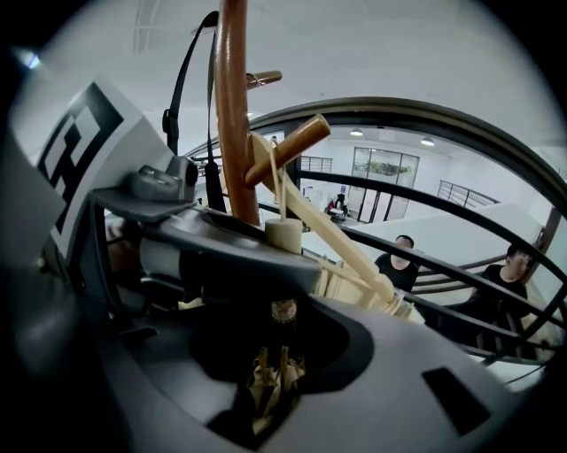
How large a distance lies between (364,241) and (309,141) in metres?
0.433

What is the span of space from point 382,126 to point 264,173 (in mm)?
378

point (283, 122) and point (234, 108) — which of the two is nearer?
point (234, 108)

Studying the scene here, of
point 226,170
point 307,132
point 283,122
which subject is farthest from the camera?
point 283,122

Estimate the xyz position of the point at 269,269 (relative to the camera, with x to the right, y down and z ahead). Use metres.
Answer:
(-0.010, 0.028, 0.080)

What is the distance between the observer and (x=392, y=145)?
4216 millimetres

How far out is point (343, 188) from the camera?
6.900 m

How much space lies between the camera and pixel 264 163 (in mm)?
118

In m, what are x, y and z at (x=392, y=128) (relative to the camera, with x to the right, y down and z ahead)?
(0.284, -0.255, 0.248)

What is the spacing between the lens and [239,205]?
0.149m

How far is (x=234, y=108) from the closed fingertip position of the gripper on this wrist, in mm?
177

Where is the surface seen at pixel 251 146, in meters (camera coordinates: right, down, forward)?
(-0.037, -0.087, 0.132)

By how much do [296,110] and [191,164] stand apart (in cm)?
43.7

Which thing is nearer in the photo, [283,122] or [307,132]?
[307,132]

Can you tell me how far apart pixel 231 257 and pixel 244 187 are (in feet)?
0.311

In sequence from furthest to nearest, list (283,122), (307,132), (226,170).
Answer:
(283,122) → (226,170) → (307,132)

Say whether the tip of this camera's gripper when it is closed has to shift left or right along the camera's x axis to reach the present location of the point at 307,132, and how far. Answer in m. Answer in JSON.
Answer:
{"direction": "right", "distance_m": 0.024}

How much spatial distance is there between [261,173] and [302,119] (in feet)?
1.310

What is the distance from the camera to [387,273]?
1.161 meters

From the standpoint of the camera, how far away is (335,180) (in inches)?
16.30

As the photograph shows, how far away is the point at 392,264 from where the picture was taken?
1131 mm

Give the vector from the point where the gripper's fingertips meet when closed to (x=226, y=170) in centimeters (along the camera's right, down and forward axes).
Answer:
(-5.7, -11.2, 2.5)

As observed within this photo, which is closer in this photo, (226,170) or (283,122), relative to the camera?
(226,170)

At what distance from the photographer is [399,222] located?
1.519m

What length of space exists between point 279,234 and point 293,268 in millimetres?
27

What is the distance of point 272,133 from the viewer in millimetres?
496
